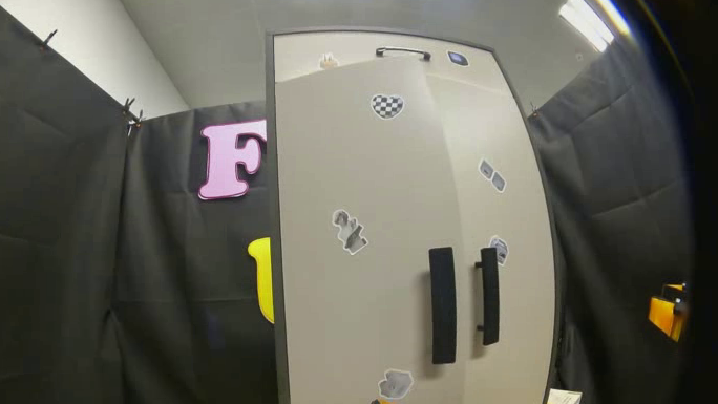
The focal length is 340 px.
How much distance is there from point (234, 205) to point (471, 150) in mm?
890

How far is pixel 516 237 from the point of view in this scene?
533 millimetres

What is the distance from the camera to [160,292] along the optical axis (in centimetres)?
100.6

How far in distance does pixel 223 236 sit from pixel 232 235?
3.5 centimetres

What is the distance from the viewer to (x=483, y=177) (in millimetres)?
550

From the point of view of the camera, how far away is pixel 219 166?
120.1cm

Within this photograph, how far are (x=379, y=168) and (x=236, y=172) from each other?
856 millimetres

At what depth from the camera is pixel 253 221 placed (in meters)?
1.151

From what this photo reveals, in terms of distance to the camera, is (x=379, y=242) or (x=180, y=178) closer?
(x=379, y=242)

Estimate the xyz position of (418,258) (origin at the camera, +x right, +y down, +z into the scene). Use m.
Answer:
(0.087, 0.090, 0.472)

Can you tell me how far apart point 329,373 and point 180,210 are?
3.202 ft

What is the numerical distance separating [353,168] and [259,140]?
872 mm

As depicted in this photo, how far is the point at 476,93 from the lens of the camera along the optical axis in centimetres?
62.0

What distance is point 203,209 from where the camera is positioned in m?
1.135

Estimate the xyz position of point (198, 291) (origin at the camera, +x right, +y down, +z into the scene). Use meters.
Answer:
(-0.559, 0.350, 1.037)

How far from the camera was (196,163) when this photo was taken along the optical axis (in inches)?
46.88

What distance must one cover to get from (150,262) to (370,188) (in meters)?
0.977

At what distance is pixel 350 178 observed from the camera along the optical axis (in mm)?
500

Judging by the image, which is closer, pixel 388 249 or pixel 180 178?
pixel 388 249

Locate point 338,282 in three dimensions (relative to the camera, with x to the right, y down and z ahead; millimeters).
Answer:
(-27, 128, 454)
